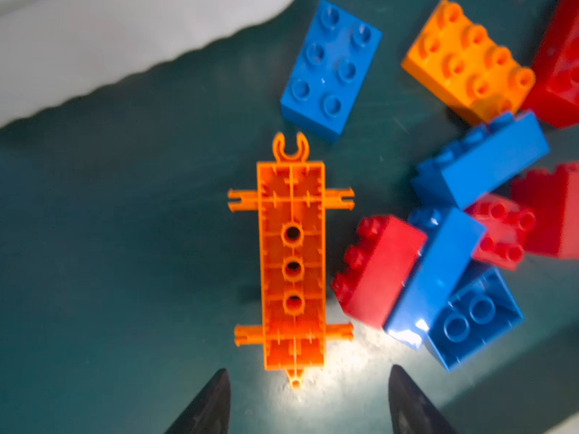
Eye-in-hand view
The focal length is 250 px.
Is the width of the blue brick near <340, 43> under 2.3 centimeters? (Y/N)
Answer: N
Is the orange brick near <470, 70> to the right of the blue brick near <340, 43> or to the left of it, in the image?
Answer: right
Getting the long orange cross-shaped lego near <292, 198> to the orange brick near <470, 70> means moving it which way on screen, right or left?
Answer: right
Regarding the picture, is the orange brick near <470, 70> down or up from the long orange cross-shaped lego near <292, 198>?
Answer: up
